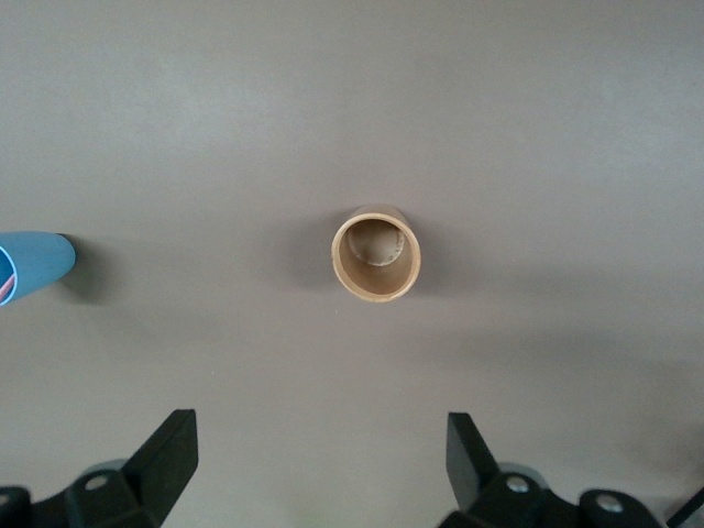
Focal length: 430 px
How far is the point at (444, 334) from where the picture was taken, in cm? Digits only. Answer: 52.4
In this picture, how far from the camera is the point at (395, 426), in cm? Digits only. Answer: 55.7
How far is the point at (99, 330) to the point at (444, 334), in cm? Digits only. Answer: 44.6
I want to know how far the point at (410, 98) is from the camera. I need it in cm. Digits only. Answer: 46.4
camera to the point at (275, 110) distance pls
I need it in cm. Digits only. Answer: 47.7
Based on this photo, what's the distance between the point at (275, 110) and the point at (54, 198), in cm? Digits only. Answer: 29.6
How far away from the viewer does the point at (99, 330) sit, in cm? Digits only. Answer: 55.3
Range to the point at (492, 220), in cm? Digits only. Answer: 48.9
